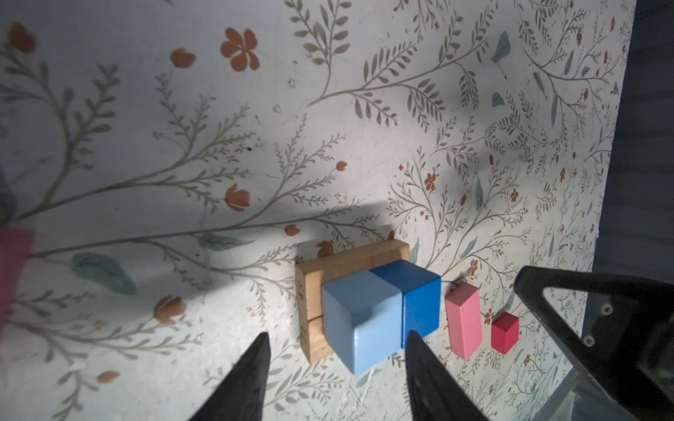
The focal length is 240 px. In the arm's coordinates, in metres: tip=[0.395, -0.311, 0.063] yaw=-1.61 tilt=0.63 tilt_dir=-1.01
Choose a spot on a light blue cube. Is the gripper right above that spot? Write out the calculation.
Light blue cube: at (359, 321)
Where the gripper would land: (299, 306)
Offset right in the image ≈ 0.014 m
Offset up in the image ≈ 0.005 m (as if seen from straight overhead; perspective puts the point's pixel below the landing spot)
Image right, in the arm's axes = (cos(yaw), sin(yaw)) = (cos(-1.61), sin(-1.61)) = (-0.039, -0.999)
Image up, in the arm's axes = (-sin(yaw), cos(yaw)) = (0.999, -0.039)
Move = offset right · image right + offset up · image up = 0.014 · (-0.039, -0.999) + 0.005 · (0.999, -0.039) = (0.004, -0.014) m
Goal = tip + move = (0.395, -0.311) + (0.004, -0.014) = (0.399, -0.325) m
Distance to move = √(0.004² + (-0.014)²) = 0.015 m
Lined up (within 0.02 m)? 0.015 < 0.02, so yes
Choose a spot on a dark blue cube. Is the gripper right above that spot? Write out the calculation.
Dark blue cube: at (420, 294)
Where the gripper would land: (299, 306)
Offset right in the image ≈ 0.052 m
Offset up in the image ≈ 0.007 m
Image right, in the arm's axes = (cos(yaw), sin(yaw)) = (cos(-1.61), sin(-1.61)) = (-0.039, -0.999)
Image up, in the arm's axes = (-sin(yaw), cos(yaw)) = (0.999, -0.039)
Move = offset right · image right + offset up · image up = 0.052 · (-0.039, -0.999) + 0.007 · (0.999, -0.039) = (0.005, -0.052) m
Goal = tip + move = (0.395, -0.311) + (0.005, -0.052) = (0.400, -0.363) m
Distance to move = √(0.005² + (-0.052)²) = 0.052 m
Lined up (within 0.02 m)? 0.052 ≥ 0.02, so no
